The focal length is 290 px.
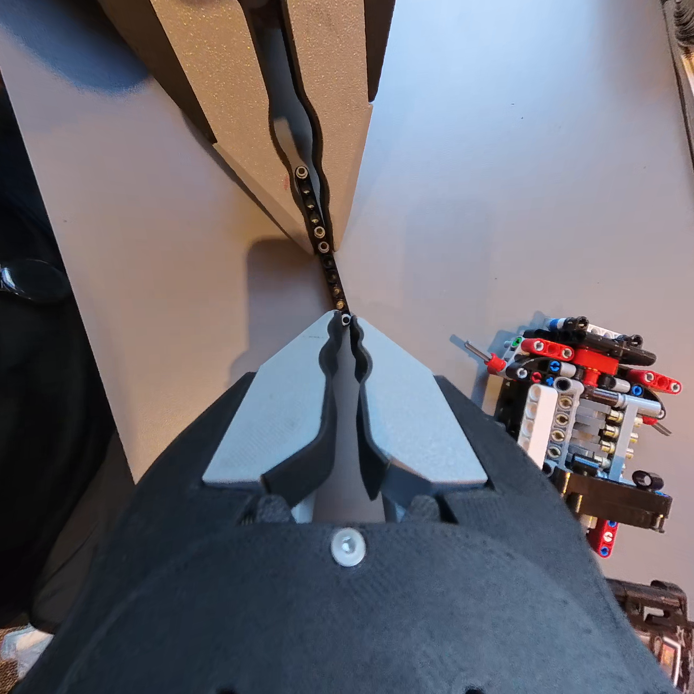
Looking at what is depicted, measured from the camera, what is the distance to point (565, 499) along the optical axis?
12.3 centimetres

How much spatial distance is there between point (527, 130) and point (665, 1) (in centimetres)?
11.9

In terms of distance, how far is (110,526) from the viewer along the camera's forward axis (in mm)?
222

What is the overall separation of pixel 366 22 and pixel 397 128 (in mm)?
75

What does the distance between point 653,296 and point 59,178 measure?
0.34 metres

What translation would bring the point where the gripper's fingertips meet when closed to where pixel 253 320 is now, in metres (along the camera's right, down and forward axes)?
(-0.051, -0.001, 0.007)

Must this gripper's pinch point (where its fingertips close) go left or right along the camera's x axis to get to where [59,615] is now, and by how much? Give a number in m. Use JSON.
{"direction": "left", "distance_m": 0.197}

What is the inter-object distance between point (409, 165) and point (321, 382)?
0.472 ft

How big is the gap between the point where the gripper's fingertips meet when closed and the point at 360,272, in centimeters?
3.2

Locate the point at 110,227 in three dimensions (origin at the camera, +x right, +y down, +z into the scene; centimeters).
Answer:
(-12.4, -6.2, 15.2)

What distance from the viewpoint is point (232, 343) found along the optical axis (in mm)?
159

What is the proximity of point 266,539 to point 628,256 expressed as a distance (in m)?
0.24

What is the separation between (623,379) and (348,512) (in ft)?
0.55

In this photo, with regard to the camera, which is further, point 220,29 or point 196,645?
point 220,29

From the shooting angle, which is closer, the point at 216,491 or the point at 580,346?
the point at 216,491

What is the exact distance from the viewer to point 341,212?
0.459 feet

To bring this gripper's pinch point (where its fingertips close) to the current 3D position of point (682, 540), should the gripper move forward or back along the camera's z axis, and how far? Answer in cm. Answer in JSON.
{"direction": "forward", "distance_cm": 3.3}

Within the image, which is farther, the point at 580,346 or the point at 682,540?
the point at 682,540

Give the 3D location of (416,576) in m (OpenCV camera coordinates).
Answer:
(0.011, 0.036, 0.046)

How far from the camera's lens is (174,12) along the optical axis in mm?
86

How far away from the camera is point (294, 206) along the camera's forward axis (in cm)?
13.1

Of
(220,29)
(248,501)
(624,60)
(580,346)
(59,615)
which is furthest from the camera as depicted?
(59,615)

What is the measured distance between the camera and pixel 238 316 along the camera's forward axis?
0.523ft

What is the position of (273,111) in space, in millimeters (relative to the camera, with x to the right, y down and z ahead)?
(-40, -129, 159)

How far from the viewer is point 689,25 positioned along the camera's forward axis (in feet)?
0.56

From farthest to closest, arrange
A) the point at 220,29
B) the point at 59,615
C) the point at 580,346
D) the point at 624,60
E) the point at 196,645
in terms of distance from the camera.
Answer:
the point at 59,615 → the point at 624,60 → the point at 580,346 → the point at 220,29 → the point at 196,645

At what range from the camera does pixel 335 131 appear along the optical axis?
0.378 feet
